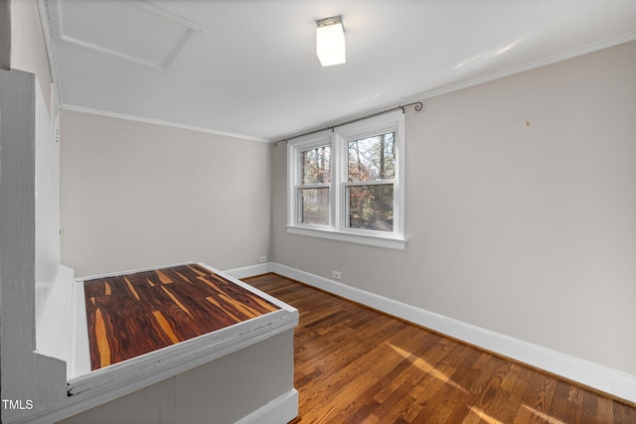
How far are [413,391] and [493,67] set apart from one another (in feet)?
7.82

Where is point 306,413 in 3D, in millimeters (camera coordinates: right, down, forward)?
(-66, 1171, 1590)

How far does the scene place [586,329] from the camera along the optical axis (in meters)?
1.85

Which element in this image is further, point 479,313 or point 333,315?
point 333,315

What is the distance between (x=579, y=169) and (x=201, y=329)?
8.22 ft

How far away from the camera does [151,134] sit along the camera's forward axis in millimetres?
3383

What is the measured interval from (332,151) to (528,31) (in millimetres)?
2215

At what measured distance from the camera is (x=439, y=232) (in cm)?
255

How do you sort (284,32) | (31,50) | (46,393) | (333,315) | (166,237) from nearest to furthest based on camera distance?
(46,393), (31,50), (284,32), (333,315), (166,237)

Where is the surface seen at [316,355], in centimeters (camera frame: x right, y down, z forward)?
(-1, 115, 219)

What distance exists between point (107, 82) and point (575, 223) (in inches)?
148

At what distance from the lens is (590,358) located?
1.83m

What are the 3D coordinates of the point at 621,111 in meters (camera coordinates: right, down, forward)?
(1.89, -0.63, 1.71)

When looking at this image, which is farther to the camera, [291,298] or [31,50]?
[291,298]

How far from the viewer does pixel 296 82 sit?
2322 mm

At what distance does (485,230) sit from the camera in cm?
228

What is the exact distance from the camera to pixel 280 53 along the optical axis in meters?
1.85

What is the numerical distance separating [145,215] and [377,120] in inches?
118

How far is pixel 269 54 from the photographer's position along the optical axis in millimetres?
1861

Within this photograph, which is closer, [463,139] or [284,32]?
[284,32]

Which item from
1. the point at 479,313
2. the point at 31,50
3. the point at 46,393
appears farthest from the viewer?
the point at 479,313

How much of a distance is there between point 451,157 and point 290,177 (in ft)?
7.86

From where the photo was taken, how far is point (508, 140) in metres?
2.14
